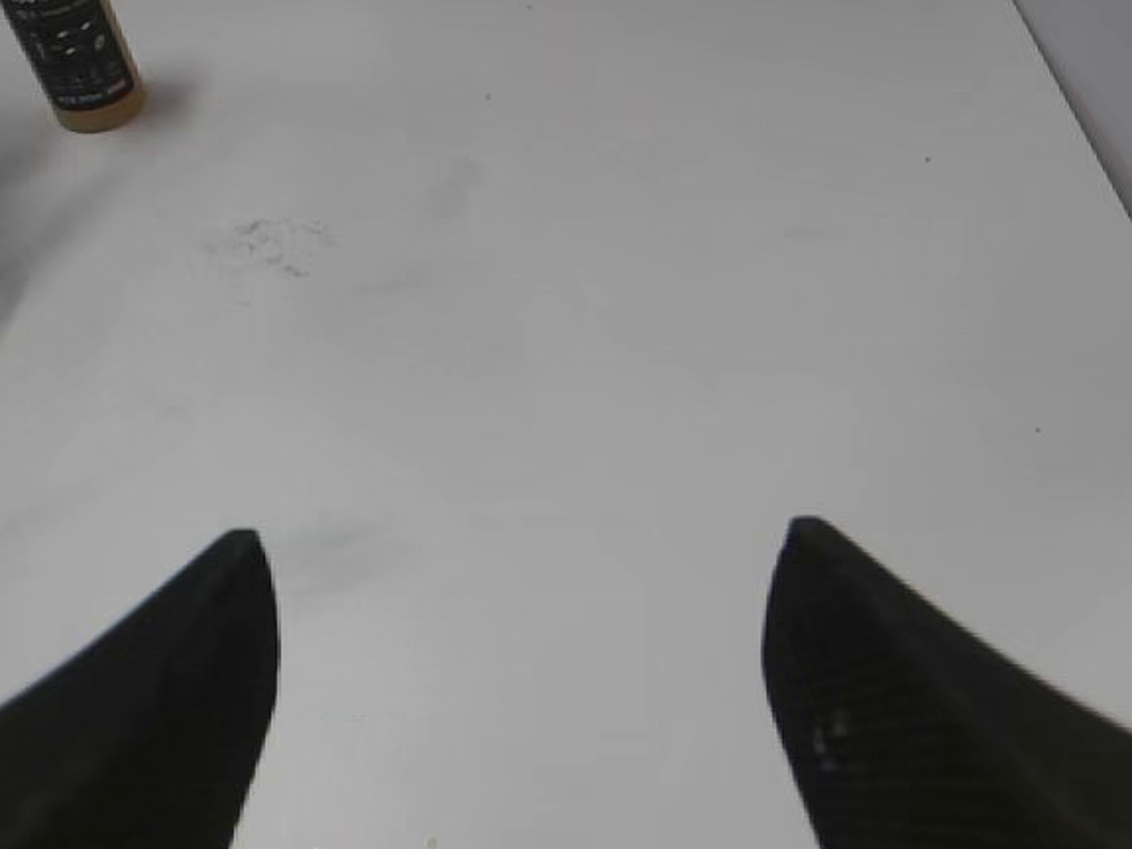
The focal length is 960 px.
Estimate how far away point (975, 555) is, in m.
0.365
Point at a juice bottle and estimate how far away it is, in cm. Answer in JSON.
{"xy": [73, 50], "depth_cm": 48.7}
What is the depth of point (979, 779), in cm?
7.6
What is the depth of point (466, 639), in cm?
34.7
